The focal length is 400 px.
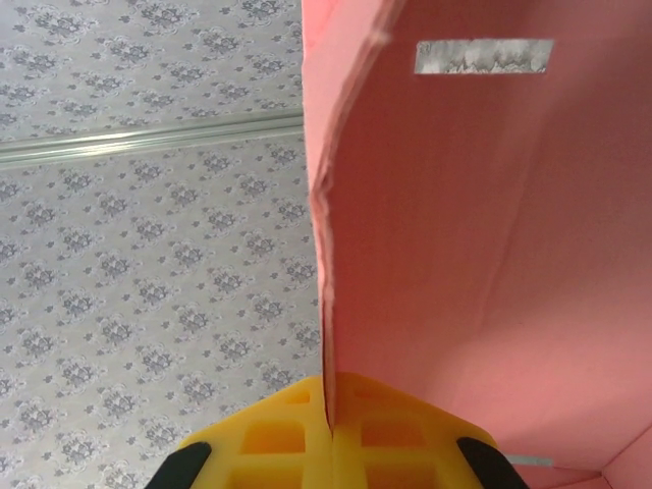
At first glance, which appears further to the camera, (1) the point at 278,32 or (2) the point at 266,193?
(2) the point at 266,193

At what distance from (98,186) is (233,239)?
0.914 ft

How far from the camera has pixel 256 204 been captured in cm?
74.3

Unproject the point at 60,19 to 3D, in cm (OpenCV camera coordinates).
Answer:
(-34.1, -28.8, 50.3)

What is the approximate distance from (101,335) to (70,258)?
0.154 metres

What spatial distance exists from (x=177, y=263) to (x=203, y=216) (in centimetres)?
9.7

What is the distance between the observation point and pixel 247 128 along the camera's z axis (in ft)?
2.520

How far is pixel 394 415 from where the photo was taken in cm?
7.2

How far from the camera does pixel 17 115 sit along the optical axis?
2.166ft

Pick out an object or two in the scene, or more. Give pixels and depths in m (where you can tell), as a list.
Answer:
- patterned enclosure wall (153, 254): 0.711 m
- card (458, 254)

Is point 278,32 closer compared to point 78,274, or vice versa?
point 278,32

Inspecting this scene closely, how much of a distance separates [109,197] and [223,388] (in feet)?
1.346

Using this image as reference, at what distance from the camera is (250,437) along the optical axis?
6.9 cm

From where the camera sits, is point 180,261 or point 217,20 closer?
point 217,20

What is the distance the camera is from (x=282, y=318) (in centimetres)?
68.7

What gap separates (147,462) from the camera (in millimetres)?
620

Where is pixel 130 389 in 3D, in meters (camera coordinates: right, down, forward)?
(-0.323, 0.238, 0.648)

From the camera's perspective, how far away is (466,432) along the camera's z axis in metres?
0.065
